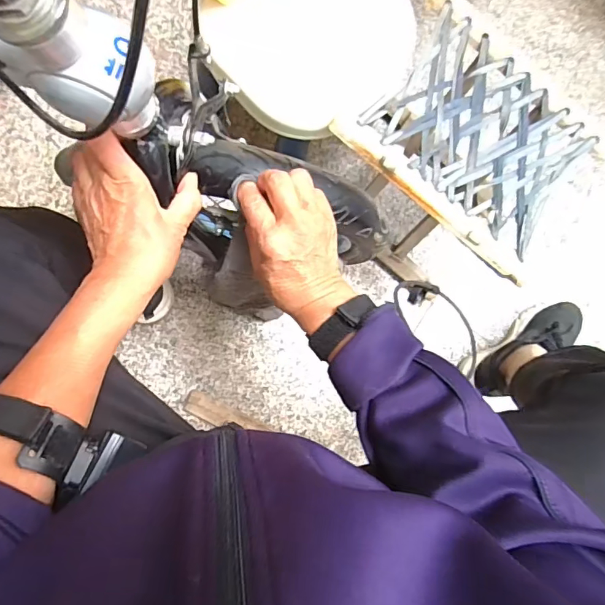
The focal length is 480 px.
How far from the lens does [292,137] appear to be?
569 mm

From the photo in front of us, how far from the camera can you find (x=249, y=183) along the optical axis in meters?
0.395

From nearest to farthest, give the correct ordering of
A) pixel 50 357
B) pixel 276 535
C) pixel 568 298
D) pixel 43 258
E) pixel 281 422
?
pixel 276 535 < pixel 50 357 < pixel 43 258 < pixel 281 422 < pixel 568 298

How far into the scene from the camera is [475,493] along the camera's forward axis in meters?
0.281

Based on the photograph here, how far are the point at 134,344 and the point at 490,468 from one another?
1.862 feet

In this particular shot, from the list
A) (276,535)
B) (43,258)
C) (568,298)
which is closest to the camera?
(276,535)

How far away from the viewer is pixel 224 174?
41.7cm

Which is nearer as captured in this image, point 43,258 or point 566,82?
point 43,258

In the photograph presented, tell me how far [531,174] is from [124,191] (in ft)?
1.516

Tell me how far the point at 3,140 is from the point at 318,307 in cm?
60.9

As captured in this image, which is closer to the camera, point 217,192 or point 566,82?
point 217,192

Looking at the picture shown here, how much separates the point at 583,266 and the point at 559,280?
51 millimetres

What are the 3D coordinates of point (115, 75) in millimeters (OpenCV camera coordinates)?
(-106, -129, 268)

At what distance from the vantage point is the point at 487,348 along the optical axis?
0.807 metres

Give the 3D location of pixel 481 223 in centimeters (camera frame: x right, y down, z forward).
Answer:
(20.5, -9.0, 55.3)

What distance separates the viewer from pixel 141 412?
40.0 centimetres

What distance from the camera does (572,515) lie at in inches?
10.88

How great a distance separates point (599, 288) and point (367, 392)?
692mm

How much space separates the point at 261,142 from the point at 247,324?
0.962ft

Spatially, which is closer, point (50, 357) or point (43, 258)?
point (50, 357)

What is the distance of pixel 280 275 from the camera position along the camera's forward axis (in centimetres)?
37.5

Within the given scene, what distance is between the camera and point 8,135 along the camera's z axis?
2.303 feet

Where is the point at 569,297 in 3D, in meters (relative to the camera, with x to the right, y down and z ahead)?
(0.461, -0.008, 0.836)
